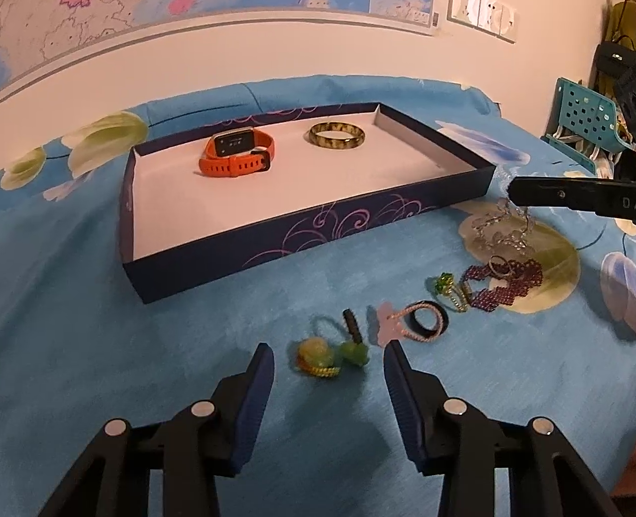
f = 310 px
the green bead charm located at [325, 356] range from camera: 133 mm
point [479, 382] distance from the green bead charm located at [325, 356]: 78 mm
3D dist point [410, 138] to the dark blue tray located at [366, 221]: 183 mm
